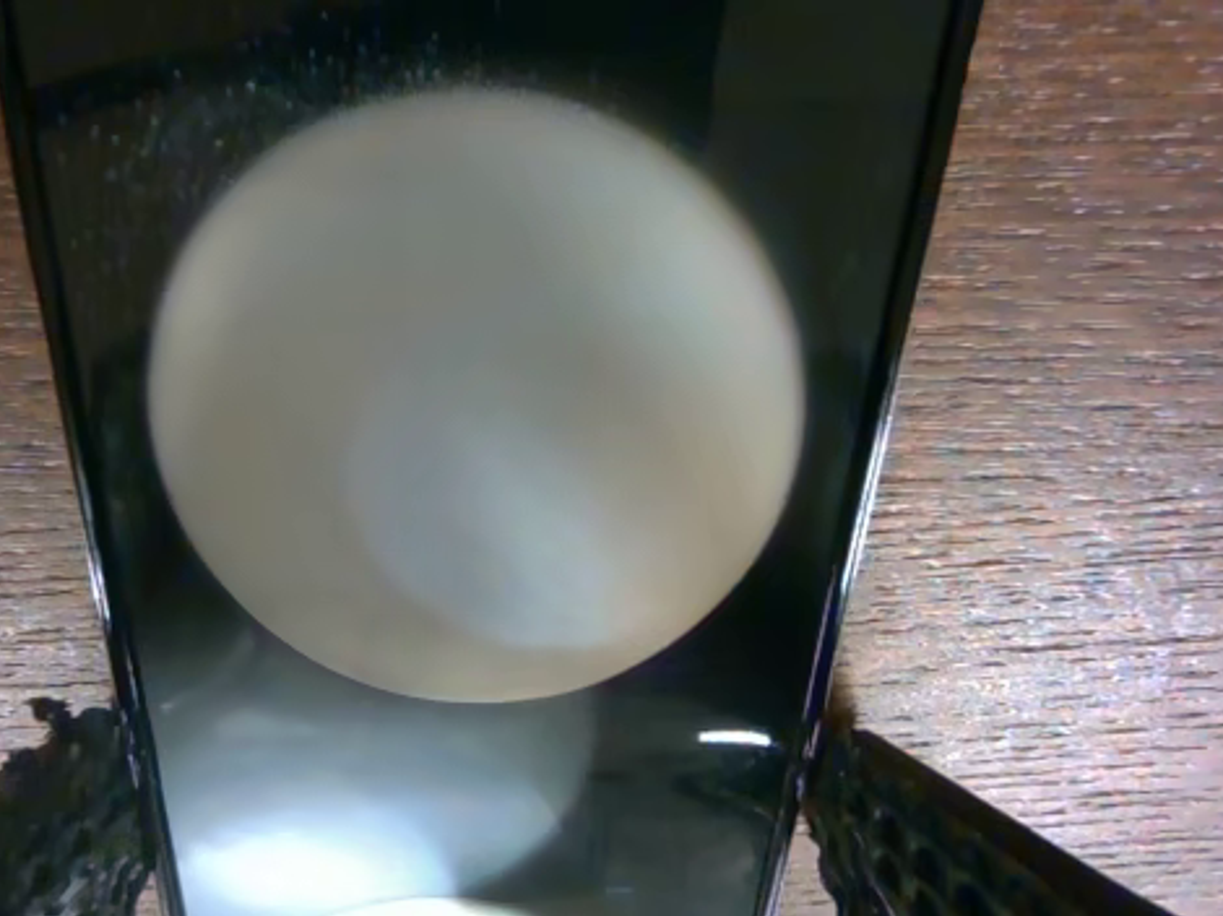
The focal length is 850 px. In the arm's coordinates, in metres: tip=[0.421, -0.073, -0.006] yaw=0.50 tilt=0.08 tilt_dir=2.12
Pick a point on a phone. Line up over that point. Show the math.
Phone: pixel (474, 391)
Where the gripper would land: (492, 768)
Gap right in the picture ≈ -0.001 m
Gap up in the picture ≈ 0.045 m
Picture right, in the arm's axes = (cos(yaw), sin(yaw)) = (cos(0.50), sin(0.50)) = (0.878, 0.479)
Picture up, in the arm's axes = (-sin(yaw), cos(yaw)) = (-0.479, 0.878)
Move = gap right × picture right + gap up × picture up = -0.001 × (0.878, 0.479) + 0.045 × (-0.479, 0.878) = (-0.022, 0.039) m
Goal = tip + move = (0.421, -0.073) + (-0.022, 0.039) = (0.399, -0.034) m
Length of the move = √((-0.022)² + 0.039²) = 0.045 m
Lined up already (within 0.02 m)? 0.045 ≥ 0.02, so no
